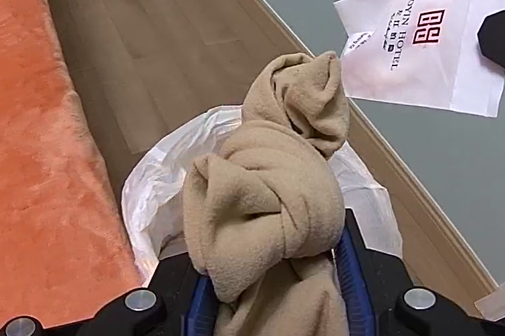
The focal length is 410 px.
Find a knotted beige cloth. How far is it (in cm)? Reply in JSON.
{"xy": [263, 204], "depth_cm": 10.0}
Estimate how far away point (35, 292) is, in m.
0.264
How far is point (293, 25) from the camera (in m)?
1.319
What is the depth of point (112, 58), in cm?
110.3
